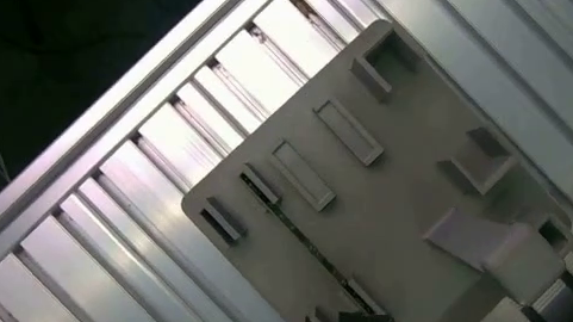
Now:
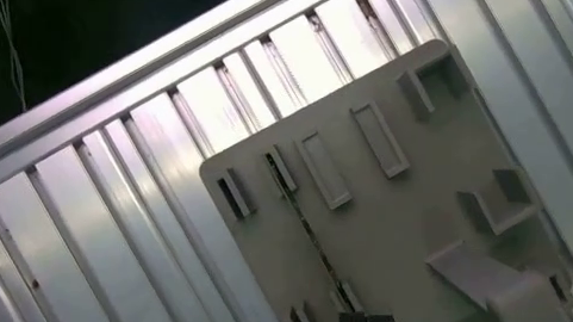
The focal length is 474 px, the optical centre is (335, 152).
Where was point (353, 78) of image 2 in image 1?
[308, 78]
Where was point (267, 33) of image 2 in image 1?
[213, 57]
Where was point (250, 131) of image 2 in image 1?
[222, 156]
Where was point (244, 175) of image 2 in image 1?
[225, 200]
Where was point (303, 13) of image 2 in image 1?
[243, 28]
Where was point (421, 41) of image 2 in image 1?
[364, 25]
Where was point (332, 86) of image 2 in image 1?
[290, 91]
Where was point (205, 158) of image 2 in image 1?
[184, 193]
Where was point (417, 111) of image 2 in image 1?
[377, 94]
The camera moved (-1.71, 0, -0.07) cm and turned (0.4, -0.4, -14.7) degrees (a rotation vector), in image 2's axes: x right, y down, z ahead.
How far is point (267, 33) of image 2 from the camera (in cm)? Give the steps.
In image 1: (213, 57)
Lens distortion: small
Corrected for the turn = (213, 57) rotated by (-0.4, 0.4, 14.7) degrees = (244, 33)
Parallax in x = 244 − 267 = -23 px
Pixels from centre = 244 − 335 = -91 px
Depth = (focal length × move right − pixels from centre × move ahead) / parallax = (474 × (-1.71) − (-91) × (-0.07)) / (-23) = (-810.54 − 6.37) / (-23) = -816.91 / (-23) = 35.5 cm
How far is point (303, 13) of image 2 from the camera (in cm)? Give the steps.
In image 1: (243, 28)
Lens distortion: small
Corrected for the turn = (243, 28) rotated by (-0.4, 0.4, 14.7) degrees = (280, 13)
Parallax in x = 280 − 303 = -23 px
Pixels from centre = 280 − 335 = -55 px
Depth = (focal length × move right − pixels from centre × move ahead) / parallax = (474 × (-1.71) − (-55) × (-0.07)) / (-23) = (-810.54 − 3.85) / (-23) = -814.39 / (-23) = 35.4 cm
